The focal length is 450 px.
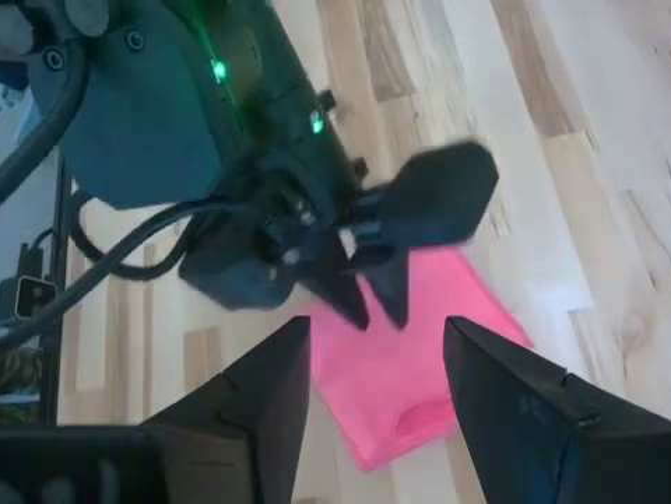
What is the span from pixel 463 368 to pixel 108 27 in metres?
0.133

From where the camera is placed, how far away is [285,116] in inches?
8.09

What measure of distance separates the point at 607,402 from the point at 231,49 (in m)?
0.148

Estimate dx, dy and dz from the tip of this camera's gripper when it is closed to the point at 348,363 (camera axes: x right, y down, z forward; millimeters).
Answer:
(1, 72, 263)

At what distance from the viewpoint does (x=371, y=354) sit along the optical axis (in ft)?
1.216

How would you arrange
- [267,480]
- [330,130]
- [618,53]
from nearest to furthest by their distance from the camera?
[267,480] → [330,130] → [618,53]

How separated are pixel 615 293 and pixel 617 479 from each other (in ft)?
1.133

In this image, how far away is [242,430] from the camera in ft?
0.187

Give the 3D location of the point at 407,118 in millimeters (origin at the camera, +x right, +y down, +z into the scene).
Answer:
(69, -128, 437)

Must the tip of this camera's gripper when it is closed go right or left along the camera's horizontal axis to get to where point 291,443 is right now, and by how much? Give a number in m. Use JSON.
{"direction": "left", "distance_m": 0.018}

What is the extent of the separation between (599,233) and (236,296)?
0.298 metres

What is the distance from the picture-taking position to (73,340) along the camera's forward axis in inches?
18.01

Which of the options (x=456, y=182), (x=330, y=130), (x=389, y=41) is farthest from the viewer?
(x=389, y=41)

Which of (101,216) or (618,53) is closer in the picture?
(618,53)

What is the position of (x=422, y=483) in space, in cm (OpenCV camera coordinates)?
(6.6, 17.3, 33.7)

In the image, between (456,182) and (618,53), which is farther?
(618,53)

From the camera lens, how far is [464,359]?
9.2 centimetres

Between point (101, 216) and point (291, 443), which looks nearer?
point (291, 443)

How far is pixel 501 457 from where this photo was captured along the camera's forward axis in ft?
0.253

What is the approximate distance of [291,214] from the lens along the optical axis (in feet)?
0.668

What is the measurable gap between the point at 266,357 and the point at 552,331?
324mm

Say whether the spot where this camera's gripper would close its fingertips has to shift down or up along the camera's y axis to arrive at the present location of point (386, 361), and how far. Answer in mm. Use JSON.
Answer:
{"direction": "down", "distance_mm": 69}

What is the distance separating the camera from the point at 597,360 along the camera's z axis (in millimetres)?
333

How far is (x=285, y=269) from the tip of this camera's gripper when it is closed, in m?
0.097

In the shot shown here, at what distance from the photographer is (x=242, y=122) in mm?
165

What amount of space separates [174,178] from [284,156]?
2.49 inches

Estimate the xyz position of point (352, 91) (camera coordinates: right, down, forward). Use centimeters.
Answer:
(1.8, -16.3, 46.4)
